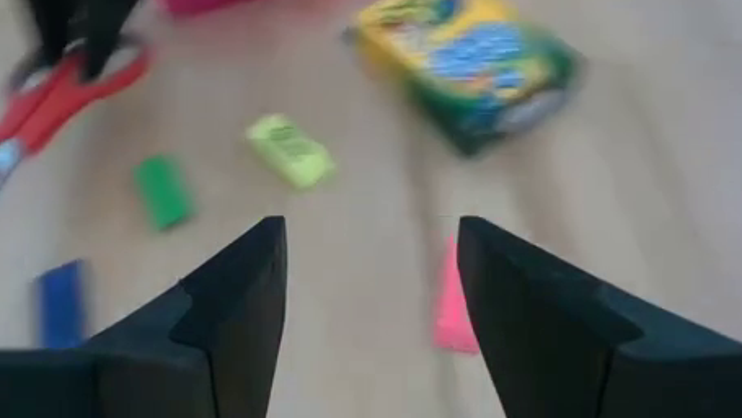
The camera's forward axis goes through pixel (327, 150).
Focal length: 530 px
Q: Where does the red-handled metal scissors lie, in centimetres, relative to the point between the gripper's closed fingertips? Use camera axes x right, y down, z forward.
A: (-15.0, -4.2, 15.5)
